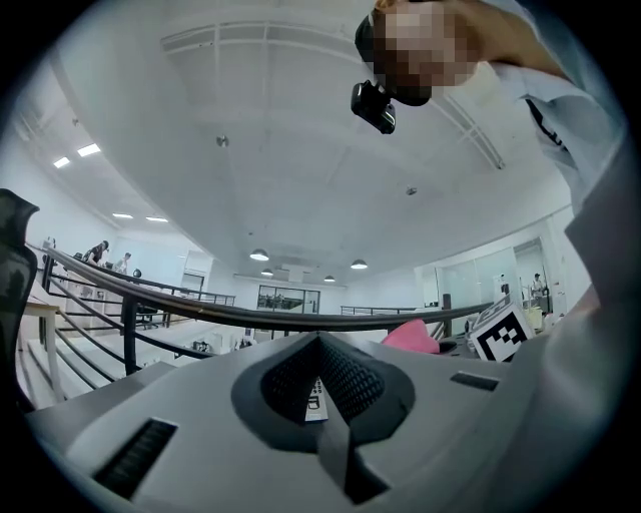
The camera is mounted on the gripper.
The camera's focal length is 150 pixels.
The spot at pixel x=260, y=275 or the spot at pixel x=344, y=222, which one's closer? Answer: The spot at pixel x=344, y=222
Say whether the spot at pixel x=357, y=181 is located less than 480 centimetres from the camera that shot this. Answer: Yes
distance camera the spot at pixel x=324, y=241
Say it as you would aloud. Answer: Five hundred eighty-eight centimetres
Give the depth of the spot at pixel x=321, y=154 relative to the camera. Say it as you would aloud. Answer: Two hundred fifty-three centimetres
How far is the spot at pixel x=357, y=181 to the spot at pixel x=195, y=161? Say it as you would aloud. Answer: Three hundred thirty-one centimetres
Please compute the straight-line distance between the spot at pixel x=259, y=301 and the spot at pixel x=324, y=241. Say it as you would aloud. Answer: Four hundred centimetres
